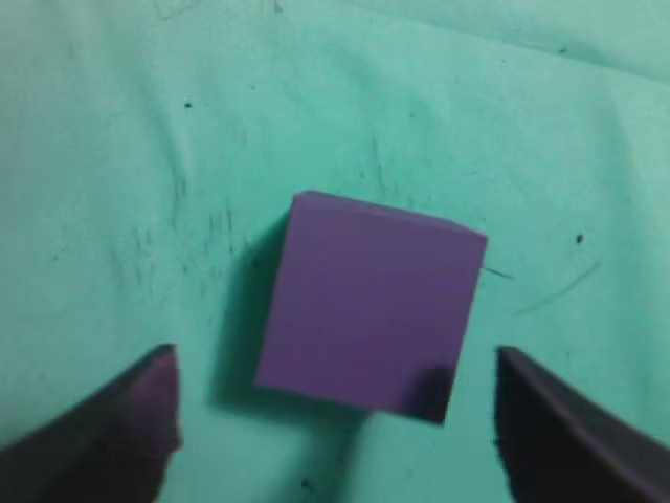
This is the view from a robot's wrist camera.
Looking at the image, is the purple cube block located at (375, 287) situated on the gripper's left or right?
right
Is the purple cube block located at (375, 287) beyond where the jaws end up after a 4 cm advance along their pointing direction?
no
